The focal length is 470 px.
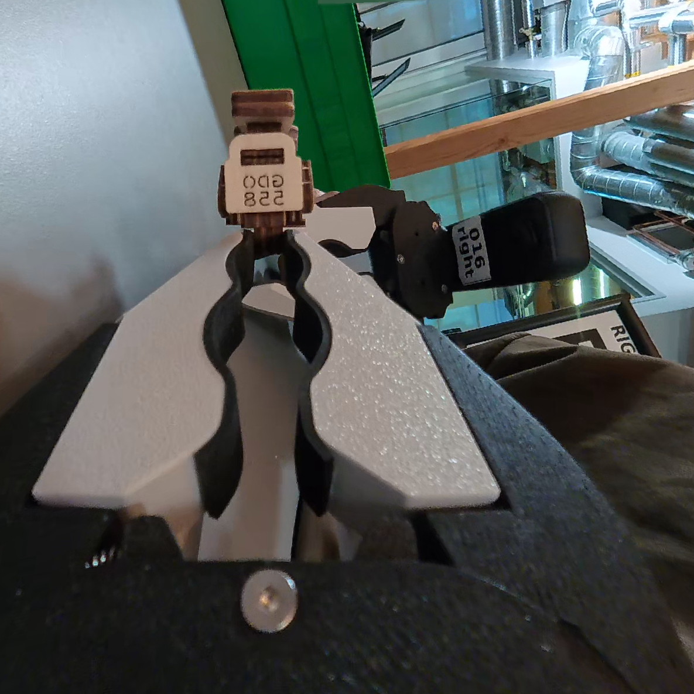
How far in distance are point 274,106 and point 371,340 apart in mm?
61

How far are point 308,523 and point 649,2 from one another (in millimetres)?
4754

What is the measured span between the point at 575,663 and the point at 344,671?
23mm

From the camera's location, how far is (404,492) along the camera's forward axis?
70 mm

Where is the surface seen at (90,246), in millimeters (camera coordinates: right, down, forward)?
(-76, -30, 127)

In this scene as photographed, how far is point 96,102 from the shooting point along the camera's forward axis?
14.0 cm

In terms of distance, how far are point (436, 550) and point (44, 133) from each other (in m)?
0.134

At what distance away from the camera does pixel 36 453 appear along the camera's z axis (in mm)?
66

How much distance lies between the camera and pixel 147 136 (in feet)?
0.569

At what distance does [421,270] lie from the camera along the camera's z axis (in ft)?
0.968

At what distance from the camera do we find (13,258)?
0.321ft

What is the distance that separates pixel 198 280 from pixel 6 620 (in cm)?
6.9

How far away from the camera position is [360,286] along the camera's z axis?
0.353ft

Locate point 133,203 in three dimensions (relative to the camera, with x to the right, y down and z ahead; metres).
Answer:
(-0.077, -0.053, 0.155)

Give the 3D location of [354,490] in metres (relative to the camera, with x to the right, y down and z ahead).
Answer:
(0.000, 0.020, 0.074)

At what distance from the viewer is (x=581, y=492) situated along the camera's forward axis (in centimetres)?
7.5

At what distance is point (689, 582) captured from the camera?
0.931ft
